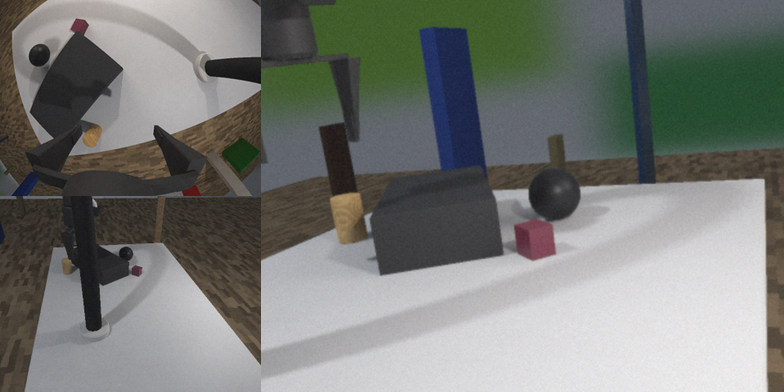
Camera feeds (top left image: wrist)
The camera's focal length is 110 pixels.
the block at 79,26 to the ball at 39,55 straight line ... 126 mm.
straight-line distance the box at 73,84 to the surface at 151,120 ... 215 mm.
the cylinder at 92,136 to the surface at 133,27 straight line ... 289 mm.
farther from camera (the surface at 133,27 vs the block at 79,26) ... The surface at 133,27.
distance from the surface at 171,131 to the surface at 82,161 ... 1267 mm.
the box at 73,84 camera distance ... 206 mm.
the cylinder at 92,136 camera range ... 233 mm.
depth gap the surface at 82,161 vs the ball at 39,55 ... 903 mm.
